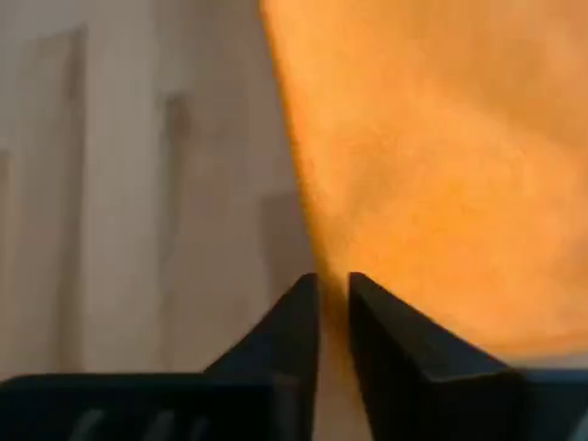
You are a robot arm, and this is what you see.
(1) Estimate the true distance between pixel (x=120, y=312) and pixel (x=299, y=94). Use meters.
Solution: 0.129
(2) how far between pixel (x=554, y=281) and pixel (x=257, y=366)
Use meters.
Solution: 0.145
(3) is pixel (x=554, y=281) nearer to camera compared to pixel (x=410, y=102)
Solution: yes
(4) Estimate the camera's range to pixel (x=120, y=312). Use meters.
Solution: 0.180
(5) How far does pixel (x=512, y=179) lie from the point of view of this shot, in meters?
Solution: 0.166
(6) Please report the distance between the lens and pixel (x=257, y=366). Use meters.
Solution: 0.059
